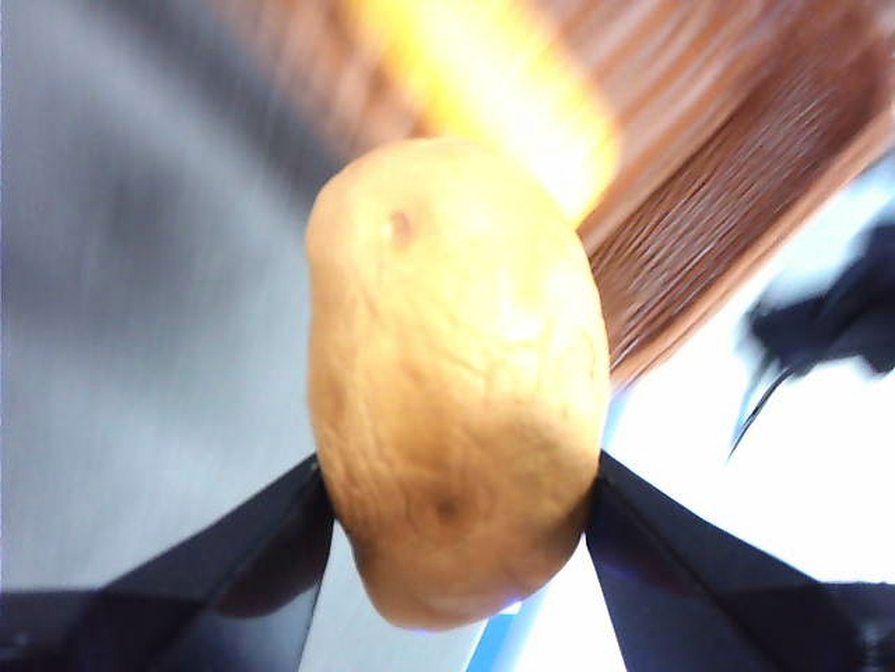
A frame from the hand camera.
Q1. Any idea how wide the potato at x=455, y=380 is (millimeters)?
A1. I'd say 54 mm.

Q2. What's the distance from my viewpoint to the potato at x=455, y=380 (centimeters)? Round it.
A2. It's roughly 10 cm from the lens.

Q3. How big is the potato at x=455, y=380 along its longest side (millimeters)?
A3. It's 91 mm long.

